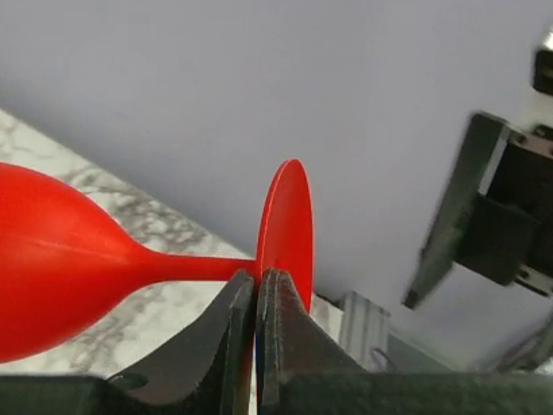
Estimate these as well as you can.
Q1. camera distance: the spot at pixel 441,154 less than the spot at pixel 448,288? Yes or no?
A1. yes

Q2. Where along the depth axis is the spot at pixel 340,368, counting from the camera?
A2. about 7.9 centimetres

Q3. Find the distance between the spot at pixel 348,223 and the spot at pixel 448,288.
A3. about 21.6 centimetres

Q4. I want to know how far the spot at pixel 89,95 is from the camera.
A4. about 81.0 centimetres

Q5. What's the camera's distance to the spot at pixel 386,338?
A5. about 91.2 centimetres

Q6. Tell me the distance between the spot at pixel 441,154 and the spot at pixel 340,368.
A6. about 71.0 centimetres

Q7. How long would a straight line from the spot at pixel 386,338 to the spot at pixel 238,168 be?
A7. about 38.9 centimetres

